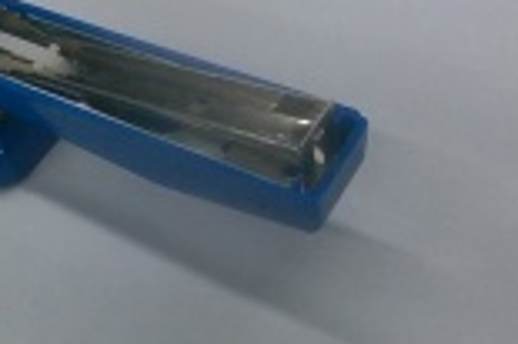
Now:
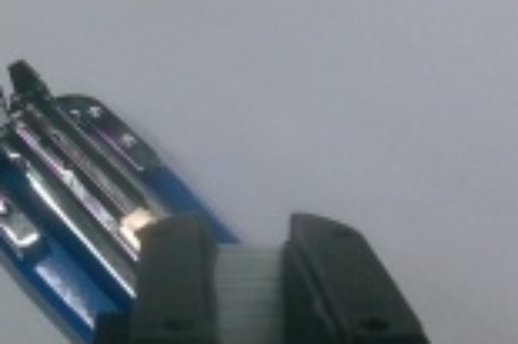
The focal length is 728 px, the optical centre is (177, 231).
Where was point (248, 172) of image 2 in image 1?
out of view
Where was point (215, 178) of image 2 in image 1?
out of view
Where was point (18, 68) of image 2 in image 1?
out of view
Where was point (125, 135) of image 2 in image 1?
out of view
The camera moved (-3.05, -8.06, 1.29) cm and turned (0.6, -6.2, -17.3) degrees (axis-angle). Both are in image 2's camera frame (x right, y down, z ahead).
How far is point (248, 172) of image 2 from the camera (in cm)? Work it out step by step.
Match in image 1: out of view, so can't triangulate
Estimated depth: about 23.8 cm
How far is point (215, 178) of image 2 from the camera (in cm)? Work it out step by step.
Match in image 1: out of view, so can't triangulate
Estimated depth: about 23.7 cm
